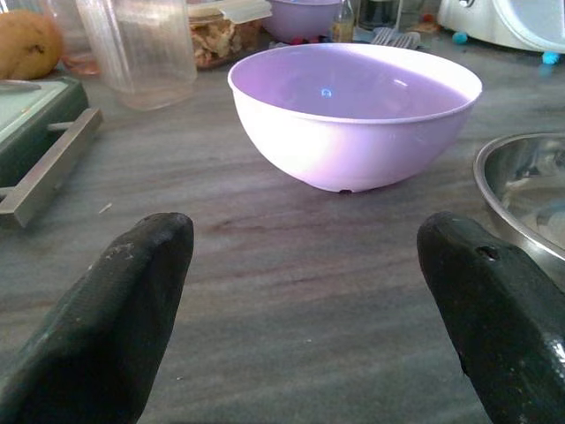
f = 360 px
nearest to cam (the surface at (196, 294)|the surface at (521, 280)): The surface at (521, 280).
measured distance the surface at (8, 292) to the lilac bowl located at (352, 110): 220 mm.
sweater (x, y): No sweater visible.
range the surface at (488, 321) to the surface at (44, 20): 483 mm.
